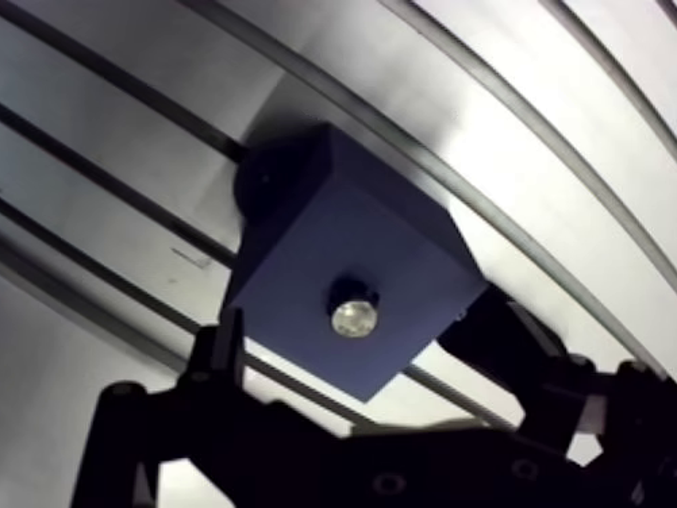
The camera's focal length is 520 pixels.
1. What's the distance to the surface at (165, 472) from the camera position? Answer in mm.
326
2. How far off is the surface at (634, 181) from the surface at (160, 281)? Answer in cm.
26.5
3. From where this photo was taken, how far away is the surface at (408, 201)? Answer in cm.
20.9
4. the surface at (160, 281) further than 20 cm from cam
yep
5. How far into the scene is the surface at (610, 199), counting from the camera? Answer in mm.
262
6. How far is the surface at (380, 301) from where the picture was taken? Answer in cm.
19.4
